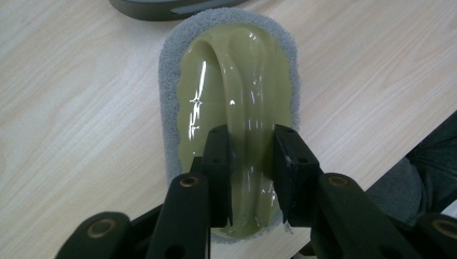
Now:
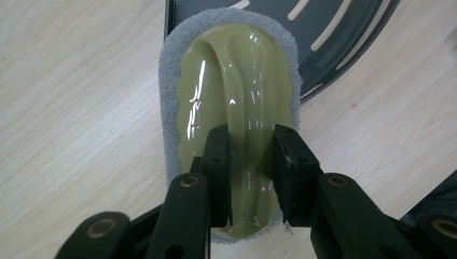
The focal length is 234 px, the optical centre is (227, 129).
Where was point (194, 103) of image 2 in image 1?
moved
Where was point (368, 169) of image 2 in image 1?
[372, 86]
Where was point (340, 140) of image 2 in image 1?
[337, 46]
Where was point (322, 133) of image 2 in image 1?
[315, 34]
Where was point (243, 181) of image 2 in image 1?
moved
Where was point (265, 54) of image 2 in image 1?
moved
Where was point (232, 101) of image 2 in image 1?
moved
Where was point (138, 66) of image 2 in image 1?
out of view
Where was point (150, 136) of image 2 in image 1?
[82, 31]
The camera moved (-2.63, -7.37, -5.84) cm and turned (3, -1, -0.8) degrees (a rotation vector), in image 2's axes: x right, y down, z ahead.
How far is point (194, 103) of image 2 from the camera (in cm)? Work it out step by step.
In image 1: it moved, so can't triangulate
Depth: about 10.3 cm
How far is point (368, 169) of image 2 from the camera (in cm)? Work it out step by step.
In image 1: (372, 86)
Lens distortion: small
Without the rotation = (372, 86) rotated by (-3, 1, 0.8) degrees = (377, 100)
Parallax in y = 100 - 169 = -69 px
Pixels from centre = 100 - 129 = -29 px
Depth = (focal length * move down - pixels from centre * move ahead) / parallax = (234 * (-7.37) - (-29) * (-5.84)) / (-69) = (-1724.58 - 169.36) / (-69) = -1893.94 / (-69) = 27.4 cm
